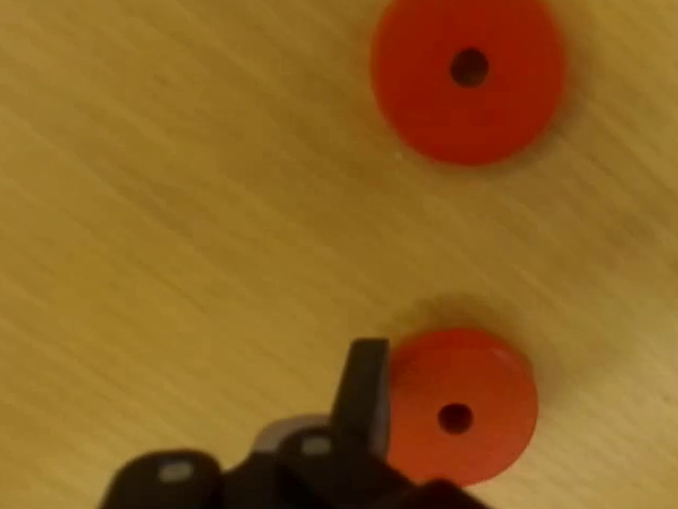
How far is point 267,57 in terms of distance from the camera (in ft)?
0.52

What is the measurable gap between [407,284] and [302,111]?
4.3 cm

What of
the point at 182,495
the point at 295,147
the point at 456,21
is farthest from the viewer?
the point at 295,147

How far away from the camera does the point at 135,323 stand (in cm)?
18.2

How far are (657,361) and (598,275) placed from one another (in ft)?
0.08

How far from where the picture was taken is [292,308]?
0.578ft

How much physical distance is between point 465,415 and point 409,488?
3.04 inches

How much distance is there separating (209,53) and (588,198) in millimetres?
82

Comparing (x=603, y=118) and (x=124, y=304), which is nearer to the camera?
(x=603, y=118)

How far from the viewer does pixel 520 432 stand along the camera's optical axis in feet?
0.56

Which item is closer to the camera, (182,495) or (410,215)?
(182,495)

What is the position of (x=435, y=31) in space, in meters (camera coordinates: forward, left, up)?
(0.143, -0.018, 0.041)

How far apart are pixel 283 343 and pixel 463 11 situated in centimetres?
8.2

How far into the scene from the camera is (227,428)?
0.19 m

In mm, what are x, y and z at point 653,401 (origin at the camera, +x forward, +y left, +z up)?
(172, -72, -34)

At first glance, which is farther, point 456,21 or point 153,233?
point 153,233

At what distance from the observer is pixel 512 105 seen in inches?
5.72

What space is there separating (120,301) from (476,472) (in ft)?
0.29

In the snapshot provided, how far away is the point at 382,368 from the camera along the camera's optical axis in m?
0.14

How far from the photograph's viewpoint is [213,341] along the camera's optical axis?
182 millimetres

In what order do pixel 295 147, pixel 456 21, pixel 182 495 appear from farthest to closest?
pixel 295 147 > pixel 456 21 > pixel 182 495

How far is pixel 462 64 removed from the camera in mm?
147

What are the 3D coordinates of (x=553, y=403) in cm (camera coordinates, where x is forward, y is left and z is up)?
(17.6, -4.9, -3.4)
